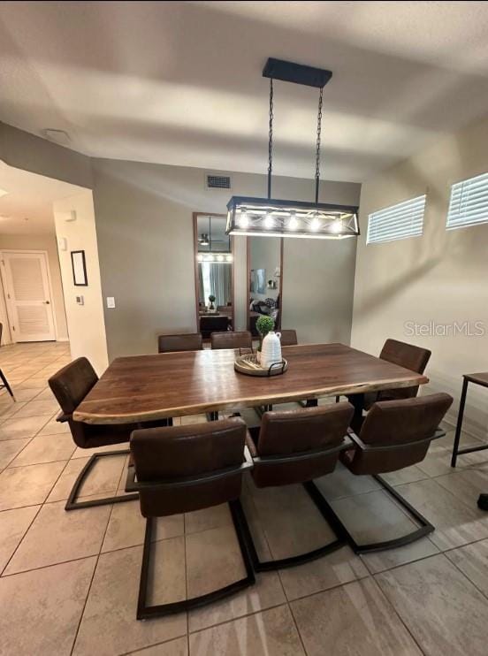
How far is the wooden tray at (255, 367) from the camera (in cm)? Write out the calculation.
Edge pixels: (234, 362), (286, 370)
Physical size ~ 37.4 cm
Size in pixels = sqrt((286 - 234)**2 + (370 - 362)**2) = 53 px
Focal length ~ 270 px
Depth = focal length * physical size / size in pixels = 270 * 37.4 / 53 = 190.5 cm
